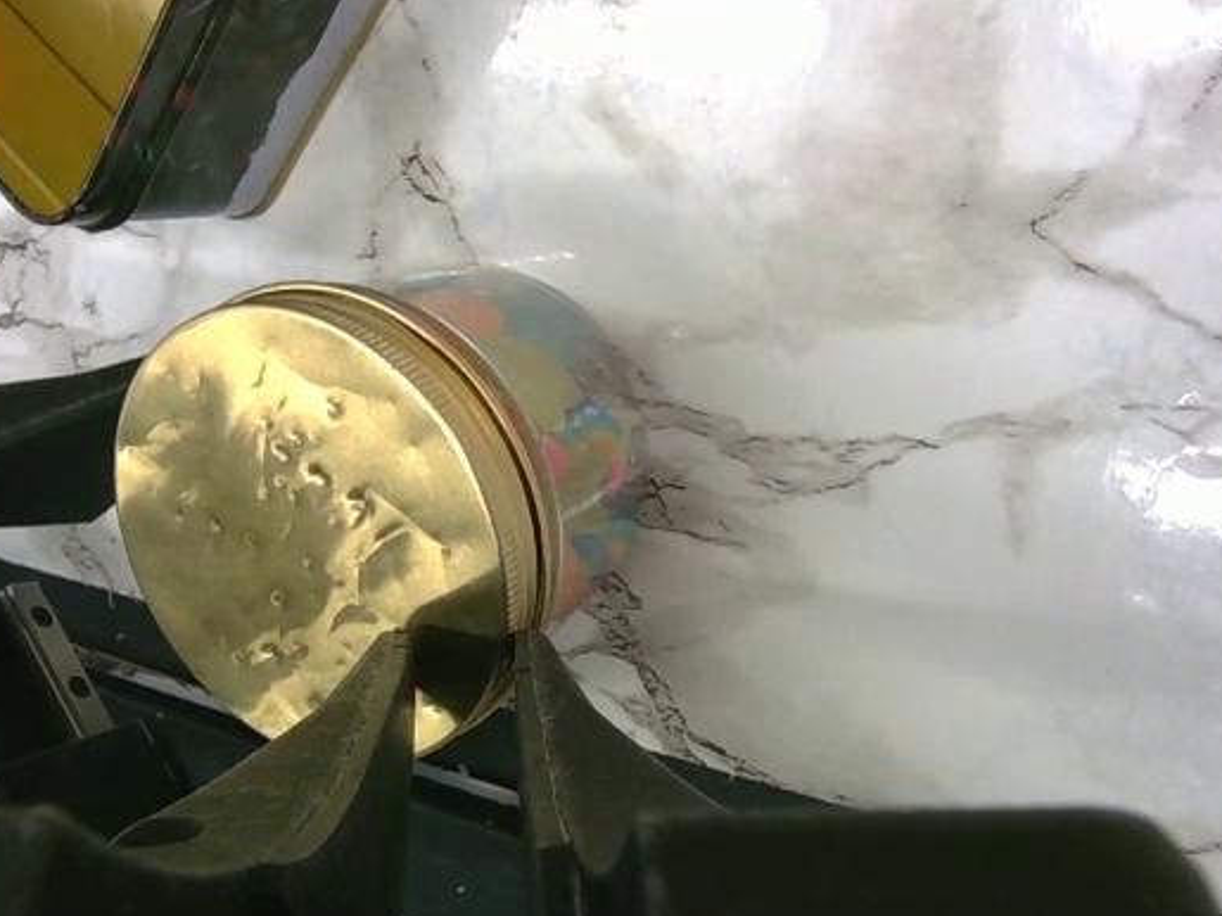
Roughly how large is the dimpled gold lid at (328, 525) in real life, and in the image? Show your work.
Physical size ≈ 7.9 cm
Edge pixels: (220, 309), (438, 744)
Size in the image = sqrt((438 - 220)^2 + (744 - 309)^2) = 487 px
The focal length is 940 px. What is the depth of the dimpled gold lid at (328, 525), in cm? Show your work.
Depth = focal length * physical size / size in the image = 940 * 7.9 / 487 = 15.2 cm
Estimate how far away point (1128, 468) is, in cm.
15.9
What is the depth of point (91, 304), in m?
0.250
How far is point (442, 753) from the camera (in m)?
0.253
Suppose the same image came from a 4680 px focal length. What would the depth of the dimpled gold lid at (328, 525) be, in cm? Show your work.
Depth = focal length * physical size / size in the image = 4680 * 7.9 / 487 = 75.9 cm
